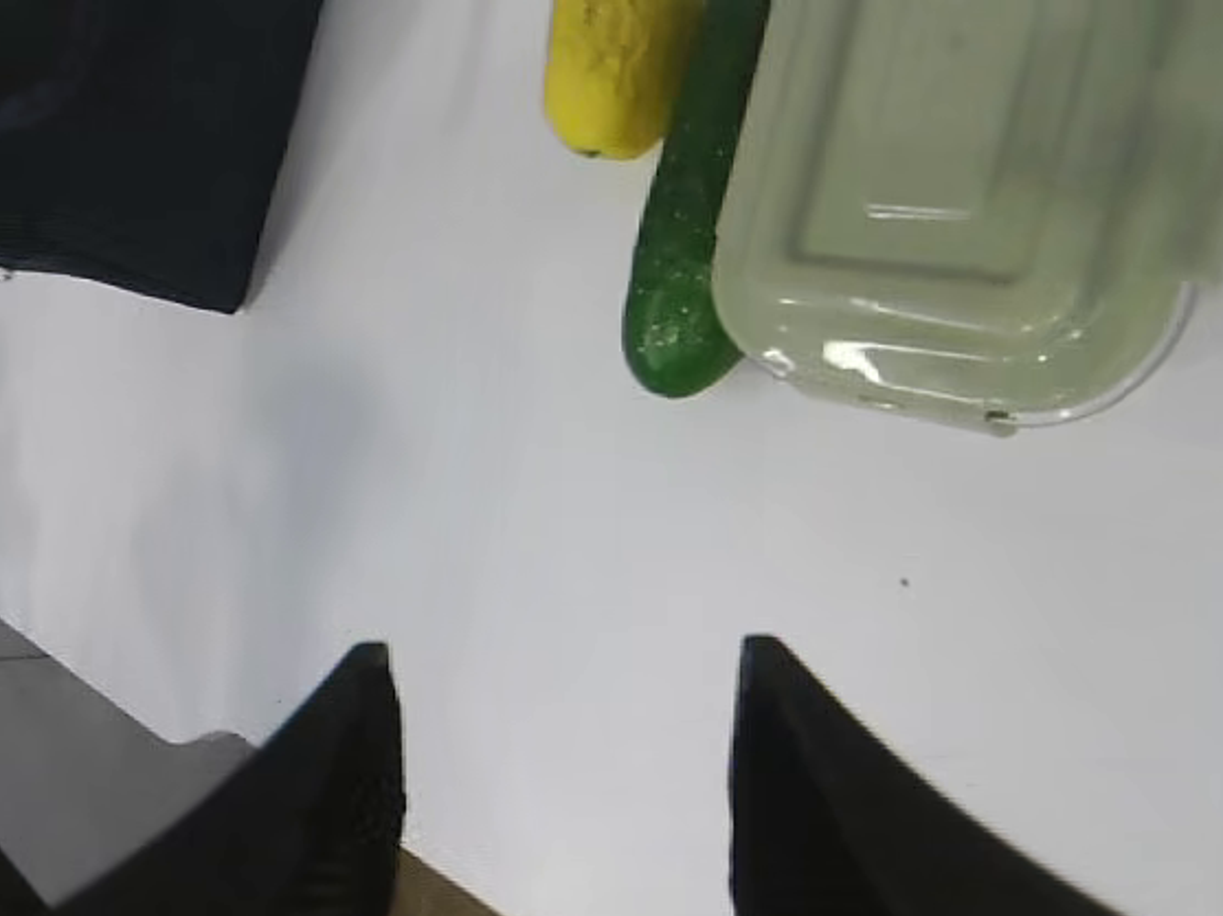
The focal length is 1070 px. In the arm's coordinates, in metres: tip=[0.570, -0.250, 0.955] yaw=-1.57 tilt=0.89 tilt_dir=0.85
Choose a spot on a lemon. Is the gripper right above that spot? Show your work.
Lemon: pixel (611, 73)
Spot straight below the gripper: (1066, 655)
Offset right in the picture: about -0.102 m
Offset up in the picture: about 0.164 m
Picture right, in the arm's axes = (cos(yaw), sin(yaw)) = (cos(-1.57), sin(-1.57)) = (0.001, -1.000)
Picture up, in the arm's axes = (-sin(yaw), cos(yaw)) = (1.000, 0.001)
Move = offset right * picture right + offset up * picture up = -0.102 * (0.001, -1.000) + 0.164 * (1.000, 0.001) = (0.164, 0.102) m
New position = tip + move = (0.570, -0.250) + (0.164, 0.102) = (0.734, -0.148) m
Distance to move = sqrt(0.164^2 + 0.102^2) = 0.193 m
Lined up (within 0.02 m)? 0.193 >= 0.02, so no
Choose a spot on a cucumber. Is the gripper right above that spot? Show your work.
Cucumber: pixel (692, 231)
Spot straight below the gripper: (1066, 655)
Offset right in the picture: about -0.077 m
Offset up in the picture: about 0.112 m
Picture right, in the arm's axes = (cos(yaw), sin(yaw)) = (cos(-1.57), sin(-1.57)) = (0.001, -1.000)
Picture up, in the arm's axes = (-sin(yaw), cos(yaw)) = (1.000, 0.001)
Move = offset right * picture right + offset up * picture up = -0.077 * (0.001, -1.000) + 0.112 * (1.000, 0.001) = (0.112, 0.077) m
New position = tip + move = (0.570, -0.250) + (0.112, 0.077) = (0.682, -0.173) m
Distance to move = sqrt(0.112^2 + 0.077^2) = 0.136 m
Lined up (within 0.02 m)? 0.136 >= 0.02, so no
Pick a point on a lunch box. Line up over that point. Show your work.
Lunch box: pixel (958, 198)
Spot straight below the gripper: (1066, 655)
Offset right in the picture: about 0.003 m
Offset up in the picture: about 0.093 m
Picture right, in the arm's axes = (cos(yaw), sin(yaw)) = (cos(-1.57), sin(-1.57)) = (0.001, -1.000)
Picture up, in the arm's axes = (-sin(yaw), cos(yaw)) = (1.000, 0.001)
Move = offset right * picture right + offset up * picture up = 0.003 * (0.001, -1.000) + 0.093 * (1.000, 0.001) = (0.093, -0.003) m
New position = tip + move = (0.570, -0.250) + (0.093, -0.003) = (0.663, -0.253) m
Distance to move = sqrt(0.093^2 + (-0.003)^2) = 0.093 m
Lined up before the move (within 0.02 m)? 0.093 >= 0.02, so no
